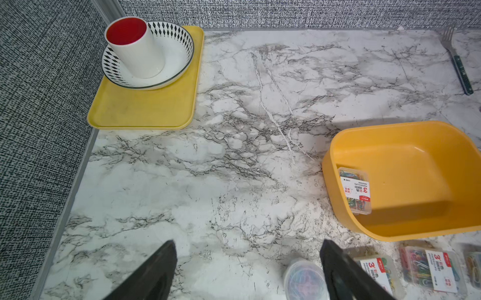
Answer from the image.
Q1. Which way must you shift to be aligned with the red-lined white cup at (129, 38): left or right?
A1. Pretty sure it's left.

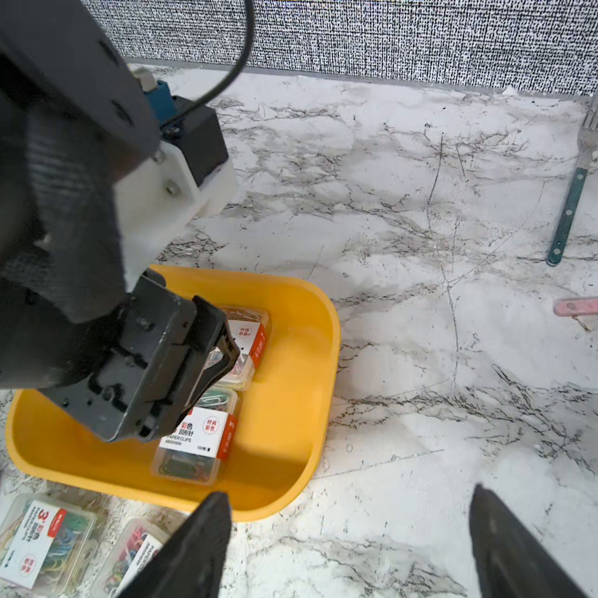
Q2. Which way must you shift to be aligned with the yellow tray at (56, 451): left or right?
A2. Pretty sure it's left.

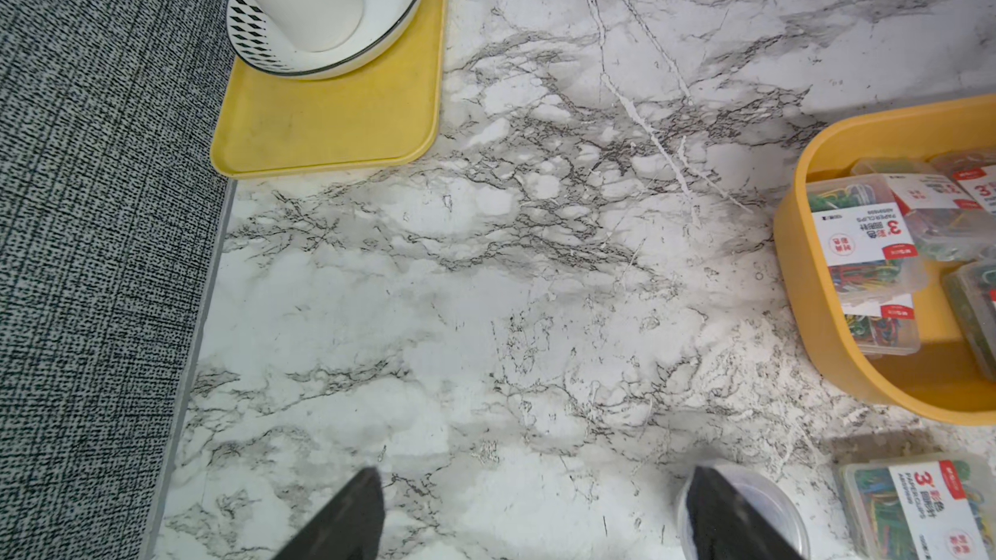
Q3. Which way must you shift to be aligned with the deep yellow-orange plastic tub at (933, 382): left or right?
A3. Pretty sure it's right.

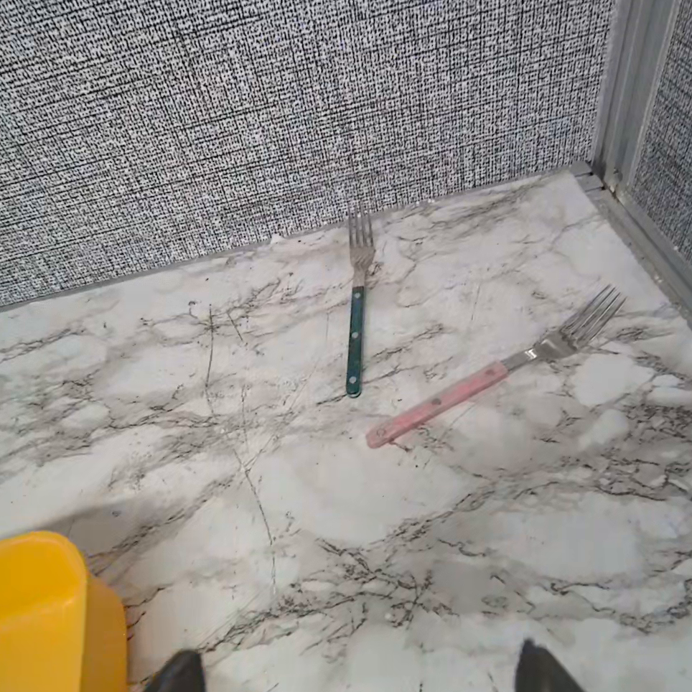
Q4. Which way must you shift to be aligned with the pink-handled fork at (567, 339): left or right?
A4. Pretty sure it's right.

